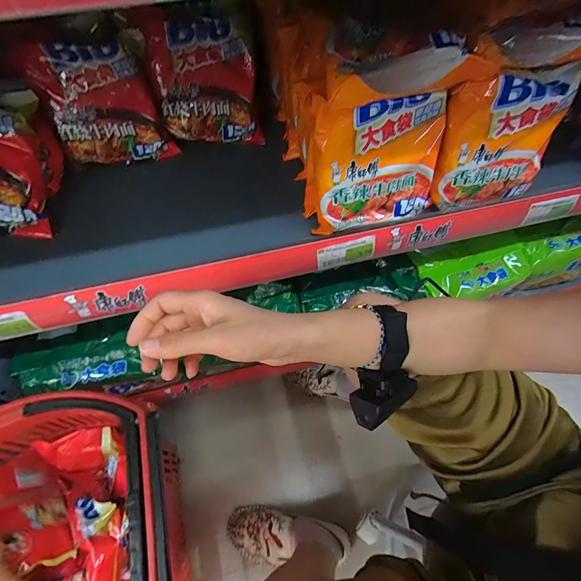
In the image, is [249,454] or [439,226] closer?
[439,226]

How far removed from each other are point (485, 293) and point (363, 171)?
0.377m

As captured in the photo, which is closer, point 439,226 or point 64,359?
point 439,226

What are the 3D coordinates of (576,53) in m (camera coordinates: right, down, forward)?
(0.296, -0.246, 0.328)

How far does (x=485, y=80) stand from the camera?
31.8 centimetres

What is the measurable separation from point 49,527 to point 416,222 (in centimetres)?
49.2

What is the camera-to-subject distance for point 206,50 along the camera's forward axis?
0.408m

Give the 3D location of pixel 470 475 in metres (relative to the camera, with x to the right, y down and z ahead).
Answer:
(0.223, 0.229, 0.391)

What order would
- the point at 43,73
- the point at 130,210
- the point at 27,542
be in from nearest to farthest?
the point at 27,542, the point at 43,73, the point at 130,210

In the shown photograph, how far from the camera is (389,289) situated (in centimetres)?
54.9

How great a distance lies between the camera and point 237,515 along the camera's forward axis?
641 millimetres

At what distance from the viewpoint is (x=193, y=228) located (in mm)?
607

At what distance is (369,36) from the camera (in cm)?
29.6

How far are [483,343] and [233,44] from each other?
458 millimetres

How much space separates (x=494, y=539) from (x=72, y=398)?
0.590m

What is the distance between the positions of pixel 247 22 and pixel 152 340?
1.700 ft

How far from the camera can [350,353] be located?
28.6 cm

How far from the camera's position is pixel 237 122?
46.6 centimetres

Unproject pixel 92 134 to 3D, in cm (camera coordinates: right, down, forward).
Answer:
(-26.3, -20.7, 41.9)

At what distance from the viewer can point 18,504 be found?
0.919 feet

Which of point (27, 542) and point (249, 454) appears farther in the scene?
point (249, 454)

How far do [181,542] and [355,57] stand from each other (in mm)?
769

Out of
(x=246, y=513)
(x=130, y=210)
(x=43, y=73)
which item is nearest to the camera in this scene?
(x=43, y=73)
